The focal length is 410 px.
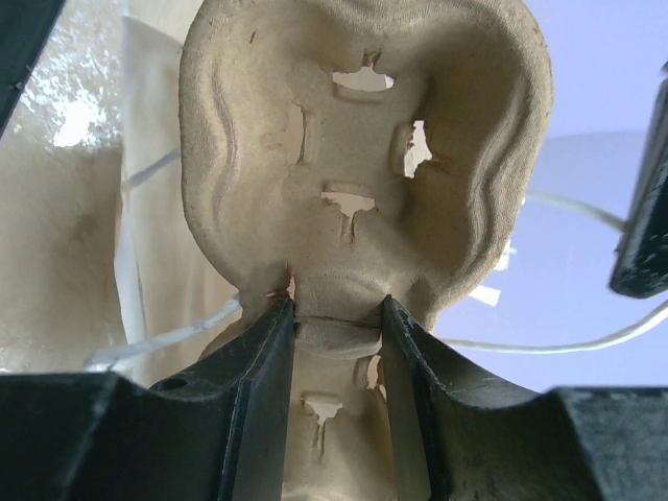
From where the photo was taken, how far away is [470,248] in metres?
0.13

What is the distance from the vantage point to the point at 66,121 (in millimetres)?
319

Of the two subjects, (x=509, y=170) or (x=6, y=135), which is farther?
(x=6, y=135)

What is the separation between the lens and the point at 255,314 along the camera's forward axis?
139mm

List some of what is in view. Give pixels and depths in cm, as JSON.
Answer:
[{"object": "pulp cup carrier", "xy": [355, 157], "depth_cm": 15.3}]

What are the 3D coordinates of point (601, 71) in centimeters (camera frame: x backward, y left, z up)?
(-61.2, -39.2, 28.0)

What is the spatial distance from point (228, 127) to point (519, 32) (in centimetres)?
8.2

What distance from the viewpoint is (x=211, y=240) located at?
128mm

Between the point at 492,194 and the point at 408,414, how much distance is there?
0.07 m

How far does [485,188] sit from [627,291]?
0.239 ft

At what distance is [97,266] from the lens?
339mm

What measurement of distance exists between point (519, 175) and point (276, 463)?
0.338 feet

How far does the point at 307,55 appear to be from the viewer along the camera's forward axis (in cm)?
12.9

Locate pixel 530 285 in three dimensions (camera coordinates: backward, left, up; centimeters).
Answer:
(-72.6, -33.4, -5.1)

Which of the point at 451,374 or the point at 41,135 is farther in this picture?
the point at 41,135

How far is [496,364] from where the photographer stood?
718mm

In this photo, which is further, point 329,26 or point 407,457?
point 329,26

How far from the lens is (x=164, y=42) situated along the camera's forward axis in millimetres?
379
